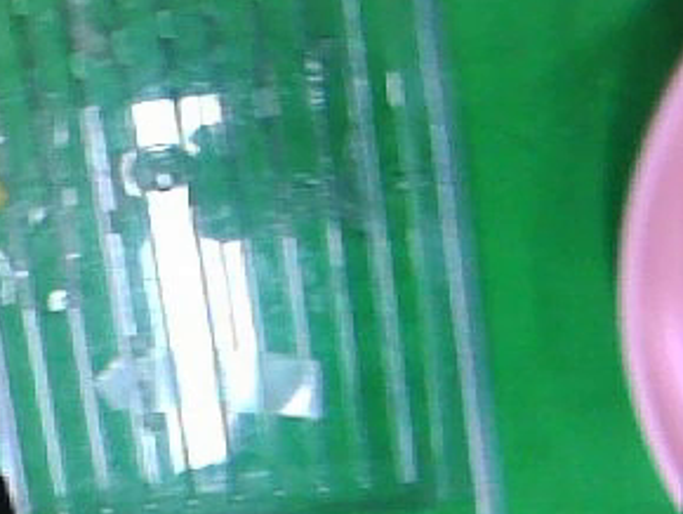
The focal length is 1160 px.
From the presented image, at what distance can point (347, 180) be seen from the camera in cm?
28.2

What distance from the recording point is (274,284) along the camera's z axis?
0.942 ft

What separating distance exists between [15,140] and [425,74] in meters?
0.10

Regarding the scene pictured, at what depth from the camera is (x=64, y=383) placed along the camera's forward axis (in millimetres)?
292

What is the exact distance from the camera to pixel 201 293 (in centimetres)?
28.7

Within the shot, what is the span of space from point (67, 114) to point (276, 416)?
9.1cm

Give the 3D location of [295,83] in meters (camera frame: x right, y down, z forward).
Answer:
(-0.011, -0.042, 0.278)

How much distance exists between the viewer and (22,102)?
0.28 m

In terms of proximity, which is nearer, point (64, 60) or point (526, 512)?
point (64, 60)

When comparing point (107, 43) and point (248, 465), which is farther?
point (248, 465)

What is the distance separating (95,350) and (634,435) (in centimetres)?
13.8

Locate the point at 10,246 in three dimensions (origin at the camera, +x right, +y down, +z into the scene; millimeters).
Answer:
(-81, -3, 285)

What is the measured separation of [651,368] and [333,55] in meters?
0.10

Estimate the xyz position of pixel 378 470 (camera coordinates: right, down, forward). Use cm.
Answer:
(0.9, 5.4, 29.7)

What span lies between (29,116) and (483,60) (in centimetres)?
11.0

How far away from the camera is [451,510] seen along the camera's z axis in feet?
0.98

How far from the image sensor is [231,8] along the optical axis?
274 mm

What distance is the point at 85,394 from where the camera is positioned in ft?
0.96

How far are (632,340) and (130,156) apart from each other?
0.411ft

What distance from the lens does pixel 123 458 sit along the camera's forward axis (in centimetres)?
29.5
